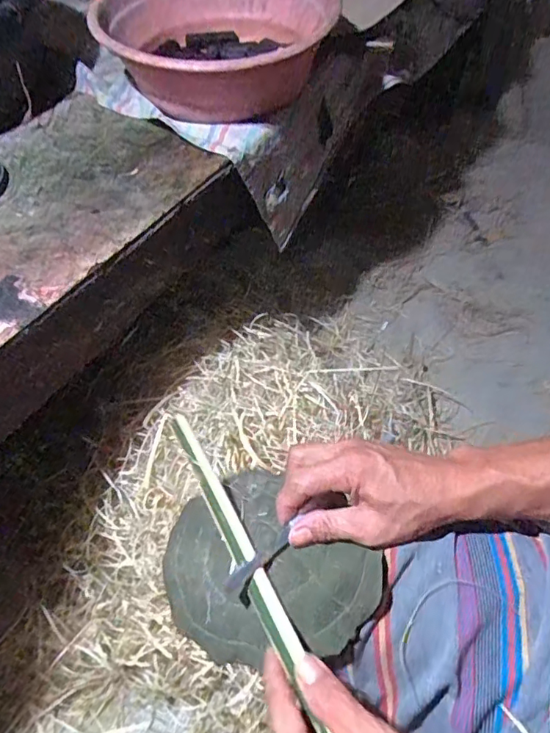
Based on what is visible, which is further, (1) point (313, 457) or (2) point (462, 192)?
(2) point (462, 192)

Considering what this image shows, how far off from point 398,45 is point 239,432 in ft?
2.713

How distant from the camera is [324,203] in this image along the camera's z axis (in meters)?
1.268

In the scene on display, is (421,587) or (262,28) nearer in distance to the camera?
(421,587)

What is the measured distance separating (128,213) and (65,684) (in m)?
0.645

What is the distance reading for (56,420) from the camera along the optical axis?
798 mm

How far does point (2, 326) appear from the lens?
491mm

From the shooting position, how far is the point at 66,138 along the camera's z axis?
0.646 meters

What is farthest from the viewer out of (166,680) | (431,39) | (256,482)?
(431,39)

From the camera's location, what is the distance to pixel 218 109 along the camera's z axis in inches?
25.03

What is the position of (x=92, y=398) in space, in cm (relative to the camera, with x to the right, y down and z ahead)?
(-27.9, 4.8, 79.4)

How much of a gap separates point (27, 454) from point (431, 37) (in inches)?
45.20

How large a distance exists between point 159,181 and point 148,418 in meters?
0.331

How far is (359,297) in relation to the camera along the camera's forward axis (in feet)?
3.903

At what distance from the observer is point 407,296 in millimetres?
1226

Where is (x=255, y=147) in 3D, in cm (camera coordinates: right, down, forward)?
(-2.4, -28.2, 64.7)

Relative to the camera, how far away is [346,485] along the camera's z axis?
0.387 metres

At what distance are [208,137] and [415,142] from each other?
3.713ft

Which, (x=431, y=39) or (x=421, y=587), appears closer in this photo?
(x=421, y=587)

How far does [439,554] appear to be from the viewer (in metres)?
0.395

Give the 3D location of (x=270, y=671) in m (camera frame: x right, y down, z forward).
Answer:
(-0.003, 0.200, 0.348)

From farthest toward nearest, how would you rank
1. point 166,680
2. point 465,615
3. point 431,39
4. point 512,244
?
1. point 512,244
2. point 431,39
3. point 166,680
4. point 465,615

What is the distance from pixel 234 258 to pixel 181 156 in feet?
1.471
